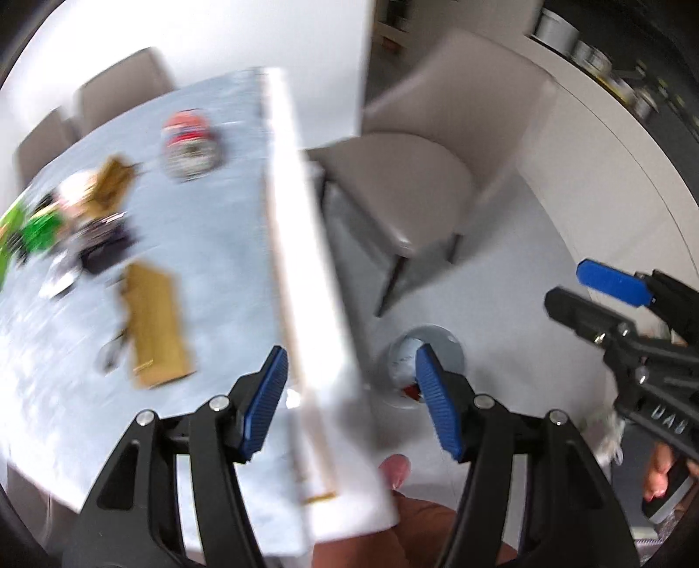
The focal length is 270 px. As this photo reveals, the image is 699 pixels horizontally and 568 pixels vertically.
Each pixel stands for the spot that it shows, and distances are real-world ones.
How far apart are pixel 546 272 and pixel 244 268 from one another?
146.5 centimetres

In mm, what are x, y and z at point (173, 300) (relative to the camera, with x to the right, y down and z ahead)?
(-157, 14, 199)

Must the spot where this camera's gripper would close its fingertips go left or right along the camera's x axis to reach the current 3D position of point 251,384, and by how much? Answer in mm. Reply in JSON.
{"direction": "left", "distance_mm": 35}

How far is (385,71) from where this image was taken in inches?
84.43

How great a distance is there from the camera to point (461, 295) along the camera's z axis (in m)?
1.063

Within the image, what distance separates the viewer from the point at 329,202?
123.3 centimetres

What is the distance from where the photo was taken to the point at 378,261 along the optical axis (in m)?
1.111

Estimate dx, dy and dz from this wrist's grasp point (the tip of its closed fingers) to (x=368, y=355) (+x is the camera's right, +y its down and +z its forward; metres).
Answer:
(0.064, 0.221, 0.814)

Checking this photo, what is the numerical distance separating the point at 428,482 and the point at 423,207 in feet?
3.013

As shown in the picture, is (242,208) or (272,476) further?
(242,208)

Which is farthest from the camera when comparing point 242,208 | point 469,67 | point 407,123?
point 407,123

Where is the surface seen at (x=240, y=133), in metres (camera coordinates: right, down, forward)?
(-0.152, -0.207, 0.304)

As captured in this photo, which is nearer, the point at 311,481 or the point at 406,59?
the point at 311,481

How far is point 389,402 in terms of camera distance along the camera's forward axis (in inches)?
34.12

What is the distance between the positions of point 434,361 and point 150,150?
1.545ft

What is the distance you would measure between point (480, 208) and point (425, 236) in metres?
0.166

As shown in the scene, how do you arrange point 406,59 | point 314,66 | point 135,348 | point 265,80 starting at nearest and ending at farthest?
point 135,348
point 265,80
point 314,66
point 406,59

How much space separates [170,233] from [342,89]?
3.750 ft

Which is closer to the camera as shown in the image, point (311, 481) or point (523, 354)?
point (311, 481)

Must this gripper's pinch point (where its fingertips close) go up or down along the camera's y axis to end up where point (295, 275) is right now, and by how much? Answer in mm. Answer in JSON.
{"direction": "up", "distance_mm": 42}

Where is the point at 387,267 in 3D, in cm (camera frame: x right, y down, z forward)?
(15.2, -6.9, 110.0)

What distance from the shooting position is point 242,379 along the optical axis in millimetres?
90

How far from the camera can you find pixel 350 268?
109.0 centimetres

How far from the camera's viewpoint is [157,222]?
0.237 metres

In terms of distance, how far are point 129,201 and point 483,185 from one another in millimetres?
776

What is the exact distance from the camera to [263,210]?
0.814 feet

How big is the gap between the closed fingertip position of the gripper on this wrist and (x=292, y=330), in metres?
0.091
